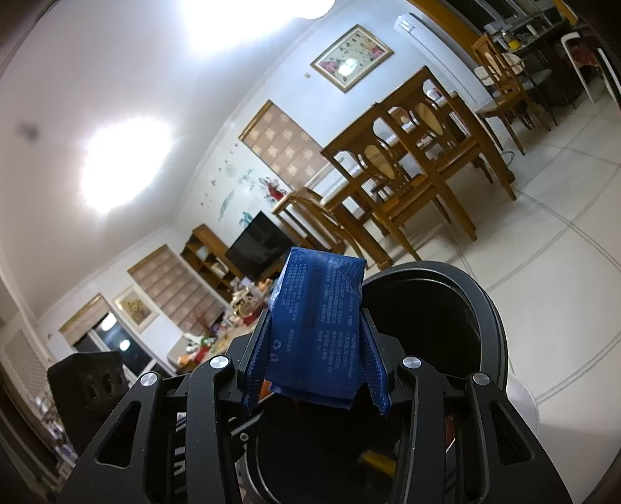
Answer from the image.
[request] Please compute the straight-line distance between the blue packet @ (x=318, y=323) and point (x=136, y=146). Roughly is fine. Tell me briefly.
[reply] Around 3.4 metres, point to point.
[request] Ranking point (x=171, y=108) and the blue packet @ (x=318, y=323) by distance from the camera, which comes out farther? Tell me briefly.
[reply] The farther one is point (x=171, y=108).
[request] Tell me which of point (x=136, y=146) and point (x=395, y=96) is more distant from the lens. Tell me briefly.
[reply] Point (x=136, y=146) lies farther out.
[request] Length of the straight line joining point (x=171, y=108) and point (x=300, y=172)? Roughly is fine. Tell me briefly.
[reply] It comes to 2.2 metres.
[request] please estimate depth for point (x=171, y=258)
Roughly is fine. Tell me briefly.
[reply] Estimated at 4.6 metres.
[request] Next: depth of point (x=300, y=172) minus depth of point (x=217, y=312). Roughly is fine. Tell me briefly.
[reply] Depth difference is -0.9 metres.
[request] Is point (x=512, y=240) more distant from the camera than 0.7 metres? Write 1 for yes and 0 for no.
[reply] 1
